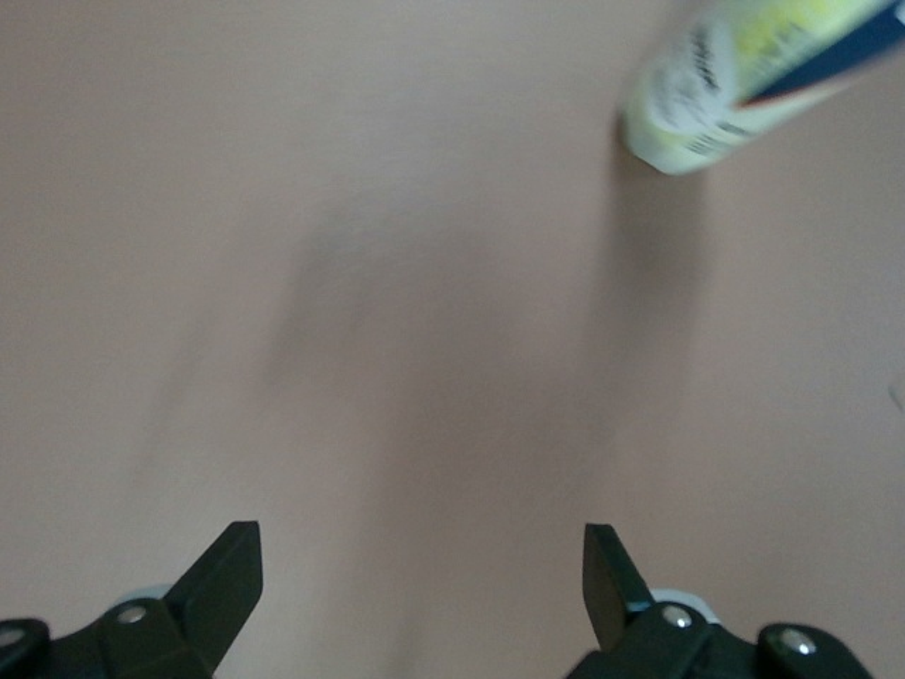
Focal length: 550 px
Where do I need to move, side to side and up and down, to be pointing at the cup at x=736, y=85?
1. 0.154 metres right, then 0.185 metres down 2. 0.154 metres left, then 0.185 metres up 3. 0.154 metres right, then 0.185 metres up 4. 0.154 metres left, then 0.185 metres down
3
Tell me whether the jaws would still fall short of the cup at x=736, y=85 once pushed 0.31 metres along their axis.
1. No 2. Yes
1
